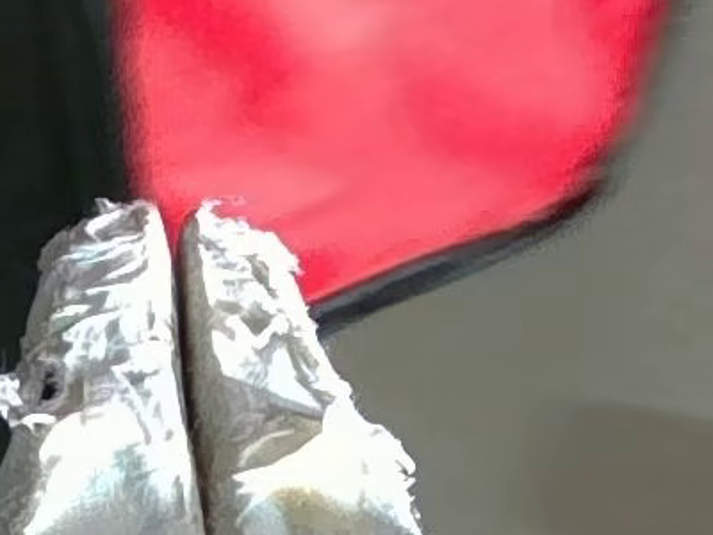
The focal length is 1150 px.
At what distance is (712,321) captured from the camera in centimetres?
44.4

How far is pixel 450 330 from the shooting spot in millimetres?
517

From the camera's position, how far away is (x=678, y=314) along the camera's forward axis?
1.480 ft

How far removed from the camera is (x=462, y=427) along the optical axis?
0.550 metres

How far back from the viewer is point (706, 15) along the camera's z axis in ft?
1.247

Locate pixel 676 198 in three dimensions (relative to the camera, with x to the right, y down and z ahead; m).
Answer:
(0.103, -0.022, 0.422)

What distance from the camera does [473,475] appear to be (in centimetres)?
56.6

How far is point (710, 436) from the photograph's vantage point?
0.475 m

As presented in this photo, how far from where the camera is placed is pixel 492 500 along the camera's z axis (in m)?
0.570

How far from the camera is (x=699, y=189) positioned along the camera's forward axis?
1.367 feet
